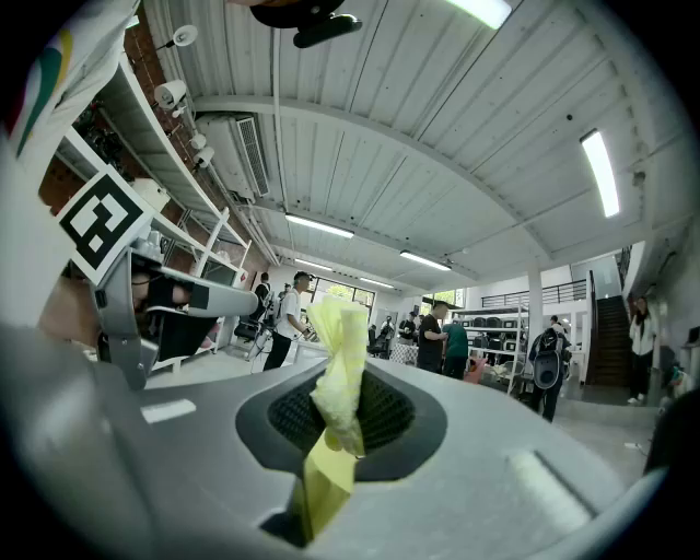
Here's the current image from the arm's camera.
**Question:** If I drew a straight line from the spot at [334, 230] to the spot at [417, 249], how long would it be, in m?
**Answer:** About 1.82 metres apart.

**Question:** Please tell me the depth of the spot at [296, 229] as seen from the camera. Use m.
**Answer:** The camera is 3.65 metres from the spot at [296, 229].

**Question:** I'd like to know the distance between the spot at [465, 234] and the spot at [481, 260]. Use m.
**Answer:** Around 1.12 metres, point to point.

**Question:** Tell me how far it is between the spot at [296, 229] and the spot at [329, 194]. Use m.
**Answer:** Best guess: 1.58 metres.

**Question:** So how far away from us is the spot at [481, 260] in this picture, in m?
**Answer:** That's 2.95 metres.

